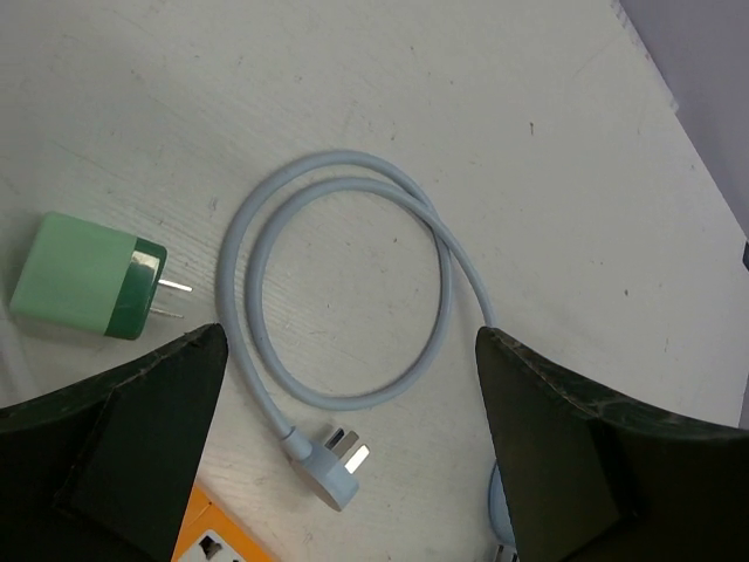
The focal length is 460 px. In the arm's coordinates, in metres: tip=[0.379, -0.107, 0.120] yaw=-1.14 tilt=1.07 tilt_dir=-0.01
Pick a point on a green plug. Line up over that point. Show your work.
Green plug: pixel (89, 275)
Where the gripper would land: (235, 323)
Offset right in the picture ≈ -0.066 m
Offset up in the picture ≈ 0.021 m
Picture right, in the arm's axes = (cos(yaw), sin(yaw)) = (cos(-1.14), sin(-1.14)) = (0.418, -0.909)
Picture up, in the arm's axes = (-sin(yaw), cos(yaw)) = (0.909, 0.418)
Move = offset right × picture right + offset up × picture up = -0.066 × (0.418, -0.909) + 0.021 × (0.909, 0.418) = (-0.008, 0.069) m
Goal = tip + move = (0.379, -0.107) + (-0.008, 0.069) = (0.371, -0.038) m
Length of the move = √((-0.008)² + 0.069²) = 0.069 m
Already lined up (within 0.02 m)? 0.069 ≥ 0.02, so no
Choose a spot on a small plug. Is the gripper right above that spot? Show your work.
Small plug: pixel (318, 463)
Where the gripper would land: (235, 323)
Offset right in the picture ≈ 0.036 m
Offset up in the picture ≈ -0.070 m
Picture right, in the arm's axes = (cos(yaw), sin(yaw)) = (cos(-1.14), sin(-1.14)) = (0.418, -0.909)
Picture up, in the arm's axes = (-sin(yaw), cos(yaw)) = (0.909, 0.418)
Move = offset right × picture right + offset up × picture up = 0.036 × (0.418, -0.909) + (-0.070) × (0.909, 0.418) = (-0.049, -0.062) m
Goal = tip + move = (0.379, -0.107) + (-0.049, -0.062) = (0.330, -0.169) m
Length of the move = √((-0.049)² + (-0.062)²) = 0.079 m
Lined up (within 0.02 m)? 0.079 ≥ 0.02, so no
